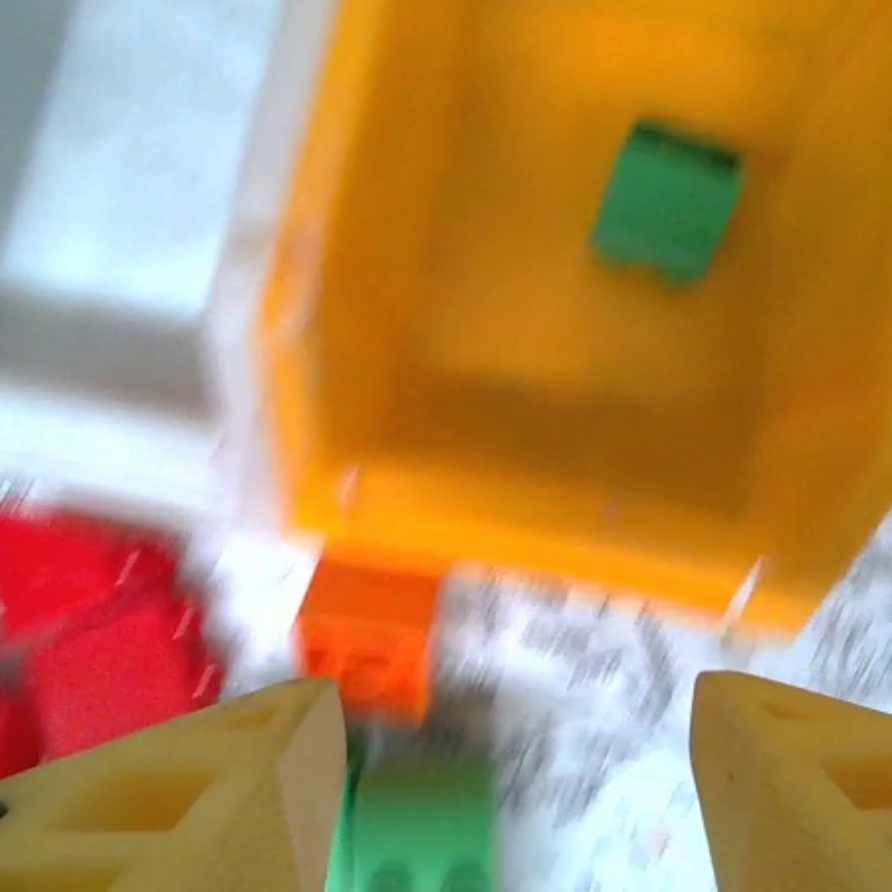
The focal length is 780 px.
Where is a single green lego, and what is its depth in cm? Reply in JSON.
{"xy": [667, 199], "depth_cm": 18.4}
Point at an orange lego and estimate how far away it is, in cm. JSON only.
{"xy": [371, 641], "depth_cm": 17.9}
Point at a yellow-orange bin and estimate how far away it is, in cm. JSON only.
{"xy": [663, 456], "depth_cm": 20.9}
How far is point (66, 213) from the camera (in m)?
0.221
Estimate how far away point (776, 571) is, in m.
0.161
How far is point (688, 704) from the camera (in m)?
0.203
